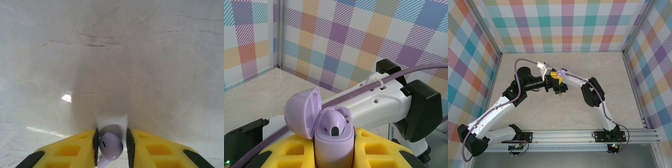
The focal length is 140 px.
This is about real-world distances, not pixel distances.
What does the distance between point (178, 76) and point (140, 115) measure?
0.03 meters

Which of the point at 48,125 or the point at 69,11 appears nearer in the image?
the point at 69,11

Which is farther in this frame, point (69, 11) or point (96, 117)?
point (96, 117)

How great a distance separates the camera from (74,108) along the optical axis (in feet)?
0.28

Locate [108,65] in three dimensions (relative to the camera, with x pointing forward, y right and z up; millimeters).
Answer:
(73, -2, 10)

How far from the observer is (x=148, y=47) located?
0.224 feet

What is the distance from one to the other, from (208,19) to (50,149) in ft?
0.31

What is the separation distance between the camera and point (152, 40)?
67 mm

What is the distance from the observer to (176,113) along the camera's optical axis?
83 millimetres

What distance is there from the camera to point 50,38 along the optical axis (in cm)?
6.8

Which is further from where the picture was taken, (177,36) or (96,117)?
(96,117)

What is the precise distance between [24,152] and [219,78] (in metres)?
0.14

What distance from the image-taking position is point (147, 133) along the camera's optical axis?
8.0 centimetres

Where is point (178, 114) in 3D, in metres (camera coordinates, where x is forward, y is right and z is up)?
(0.083, 0.040, -0.018)

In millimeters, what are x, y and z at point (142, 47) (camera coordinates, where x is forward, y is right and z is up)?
(68, 15, 18)

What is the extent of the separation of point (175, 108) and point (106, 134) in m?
0.05

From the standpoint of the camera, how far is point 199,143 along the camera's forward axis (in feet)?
0.30

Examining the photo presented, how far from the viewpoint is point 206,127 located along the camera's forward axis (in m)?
0.09

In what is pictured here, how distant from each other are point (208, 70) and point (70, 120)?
8.4cm

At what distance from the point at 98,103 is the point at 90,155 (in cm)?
2.8

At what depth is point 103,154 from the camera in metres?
0.09
